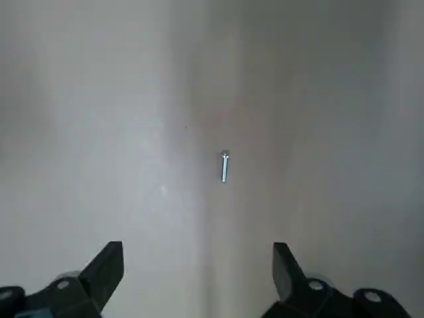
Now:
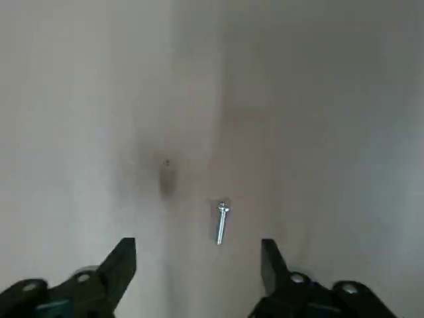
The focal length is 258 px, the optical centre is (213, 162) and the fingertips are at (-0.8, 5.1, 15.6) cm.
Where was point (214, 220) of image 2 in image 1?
[219, 166]
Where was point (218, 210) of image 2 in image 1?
[221, 157]
